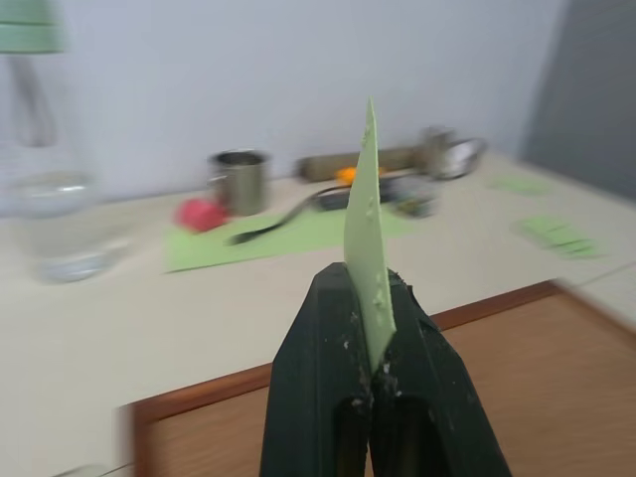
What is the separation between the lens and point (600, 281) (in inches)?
16.62

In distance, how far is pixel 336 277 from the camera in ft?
0.26

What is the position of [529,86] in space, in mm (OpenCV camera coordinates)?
(452, -330, 828)

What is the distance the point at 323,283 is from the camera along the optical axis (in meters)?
0.08

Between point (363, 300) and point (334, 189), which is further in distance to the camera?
point (334, 189)

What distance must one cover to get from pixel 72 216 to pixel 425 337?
385 millimetres

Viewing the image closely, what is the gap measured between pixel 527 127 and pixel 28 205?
915 mm

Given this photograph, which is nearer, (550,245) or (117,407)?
(117,407)

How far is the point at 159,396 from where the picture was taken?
0.25 meters

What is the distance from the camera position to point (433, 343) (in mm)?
66

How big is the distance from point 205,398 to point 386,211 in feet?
1.26

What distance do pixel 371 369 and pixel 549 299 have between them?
0.37m

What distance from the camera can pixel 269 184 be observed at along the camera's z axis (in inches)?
24.73

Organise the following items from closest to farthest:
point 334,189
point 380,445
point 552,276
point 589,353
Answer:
point 380,445
point 589,353
point 552,276
point 334,189

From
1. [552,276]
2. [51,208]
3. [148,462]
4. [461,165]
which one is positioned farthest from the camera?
[461,165]

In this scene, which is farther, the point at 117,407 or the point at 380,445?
the point at 117,407

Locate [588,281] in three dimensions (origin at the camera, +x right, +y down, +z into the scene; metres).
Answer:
(0.295, 0.045, 0.421)

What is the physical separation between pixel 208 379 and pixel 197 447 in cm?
5.8

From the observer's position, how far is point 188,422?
24.0cm

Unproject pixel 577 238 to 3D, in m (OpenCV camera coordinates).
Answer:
(0.343, -0.002, 0.511)

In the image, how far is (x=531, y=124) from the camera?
85.2cm

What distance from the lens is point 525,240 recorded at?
499mm
